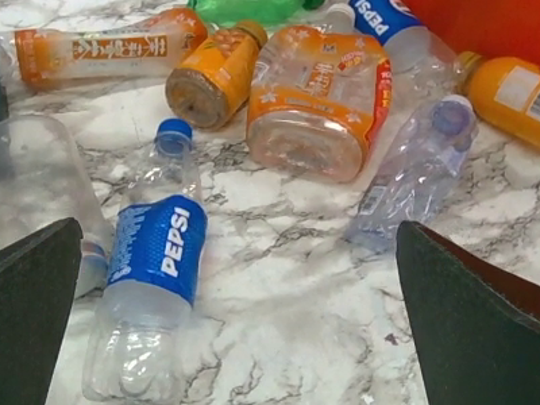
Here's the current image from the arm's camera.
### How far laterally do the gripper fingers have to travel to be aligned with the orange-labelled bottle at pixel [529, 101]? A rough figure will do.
right 24 cm

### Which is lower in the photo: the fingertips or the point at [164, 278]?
the point at [164, 278]

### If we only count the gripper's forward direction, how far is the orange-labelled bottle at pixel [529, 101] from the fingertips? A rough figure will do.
around 25 cm

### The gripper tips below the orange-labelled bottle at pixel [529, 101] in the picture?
yes

